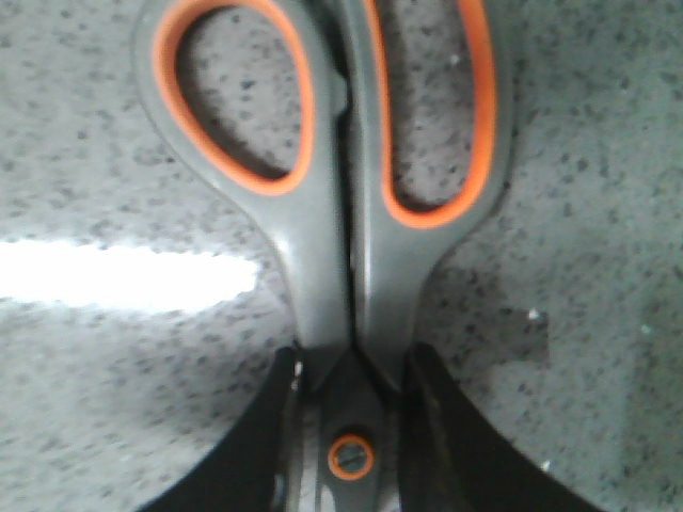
Relative to the camera, is the surface at column 311, row 490 farther off than the surface at column 453, row 240?
=> No
Estimate the distance from the camera to the surface at column 139, row 392.
=> 12.9 cm, roughly.
Camera-to-surface at column 504, row 117 range?
=> Roughly 11.2 cm from the viewpoint.
Need depth of the surface at column 515, row 330 from the camera.
=> The depth is 12.9 cm.
Say the depth of the surface at column 460, row 77.
=> Approximately 11.9 cm.
From where this photo was taken, how far away is the surface at column 315, row 86?
=> Roughly 11.0 cm from the viewpoint.
what is distance between the surface at column 311, row 490 and the surface at column 315, row 86
=> Roughly 7.7 cm.
